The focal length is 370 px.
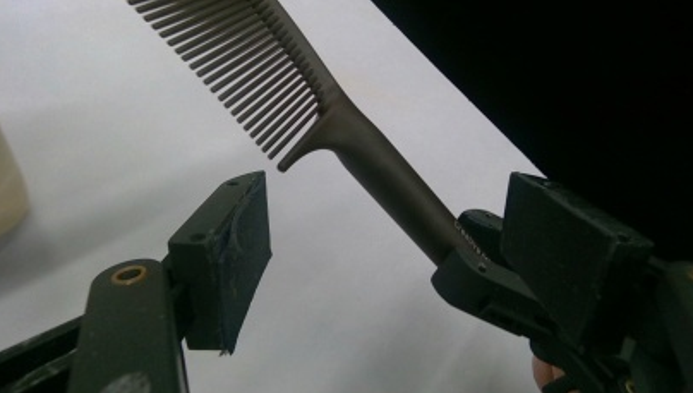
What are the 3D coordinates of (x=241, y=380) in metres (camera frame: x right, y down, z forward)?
(-0.054, 0.094, 0.191)

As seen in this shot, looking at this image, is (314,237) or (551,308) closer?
(551,308)

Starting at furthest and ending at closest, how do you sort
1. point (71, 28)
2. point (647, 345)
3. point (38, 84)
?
point (71, 28) → point (38, 84) → point (647, 345)

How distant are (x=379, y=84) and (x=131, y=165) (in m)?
0.234

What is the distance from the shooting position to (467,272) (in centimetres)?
13.4

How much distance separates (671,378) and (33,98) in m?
0.298

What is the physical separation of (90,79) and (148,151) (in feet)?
0.212

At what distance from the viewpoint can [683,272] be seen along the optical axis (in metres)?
0.064

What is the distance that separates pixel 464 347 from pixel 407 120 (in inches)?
7.94

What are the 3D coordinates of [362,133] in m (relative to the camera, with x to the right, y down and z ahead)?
(0.006, -0.022, 0.127)

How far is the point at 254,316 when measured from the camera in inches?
8.22

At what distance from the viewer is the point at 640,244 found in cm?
6.7

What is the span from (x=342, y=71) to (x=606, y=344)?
319mm

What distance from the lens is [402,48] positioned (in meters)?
0.414

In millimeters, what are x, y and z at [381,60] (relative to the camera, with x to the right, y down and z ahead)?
(37, -141, 385)

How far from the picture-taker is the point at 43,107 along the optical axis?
8.52 inches

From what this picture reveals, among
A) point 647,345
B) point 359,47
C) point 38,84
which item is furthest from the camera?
point 359,47

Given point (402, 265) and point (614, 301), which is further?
point (402, 265)

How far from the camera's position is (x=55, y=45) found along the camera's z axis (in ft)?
0.787

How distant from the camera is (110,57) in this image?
0.830 feet

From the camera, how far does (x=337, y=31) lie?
1.246ft

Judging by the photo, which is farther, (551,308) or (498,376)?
(498,376)

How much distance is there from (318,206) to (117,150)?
0.130 meters
